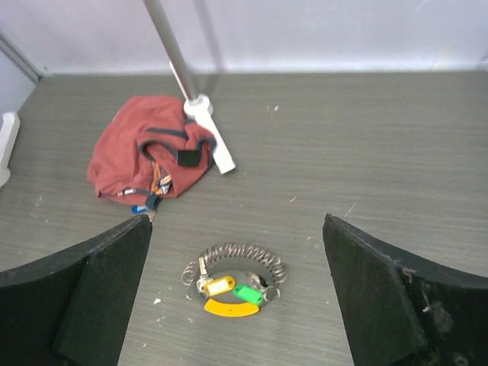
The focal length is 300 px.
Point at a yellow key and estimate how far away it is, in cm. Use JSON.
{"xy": [231, 310], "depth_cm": 42.7}
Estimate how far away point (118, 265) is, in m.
0.112
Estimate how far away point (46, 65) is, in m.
0.846
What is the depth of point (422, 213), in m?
0.444
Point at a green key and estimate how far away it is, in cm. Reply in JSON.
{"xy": [241, 291], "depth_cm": 44.0}
